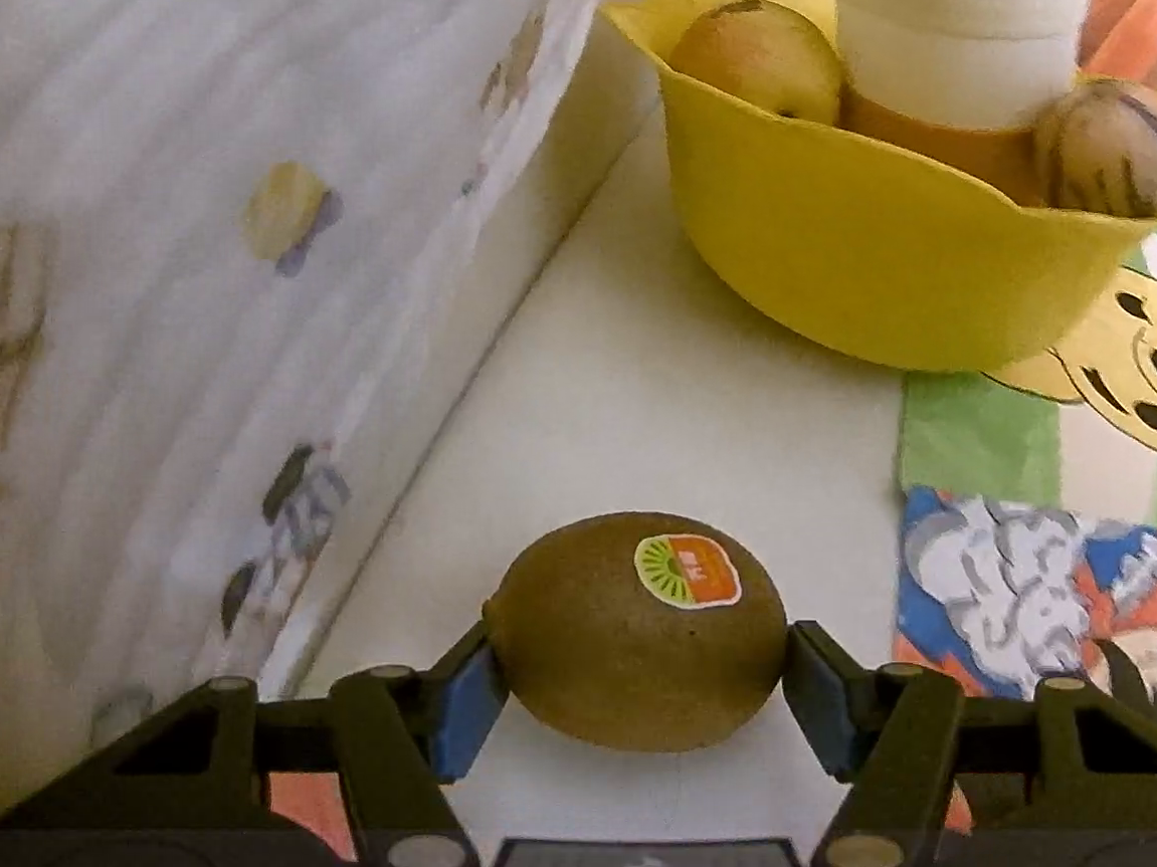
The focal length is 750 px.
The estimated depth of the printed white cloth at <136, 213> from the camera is 67mm.
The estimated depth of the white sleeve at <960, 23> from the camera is 160mm.
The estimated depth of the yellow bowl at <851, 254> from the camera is 195mm.
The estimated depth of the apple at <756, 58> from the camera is 194mm.
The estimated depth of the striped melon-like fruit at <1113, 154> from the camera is 155mm.
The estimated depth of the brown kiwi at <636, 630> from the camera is 124mm.
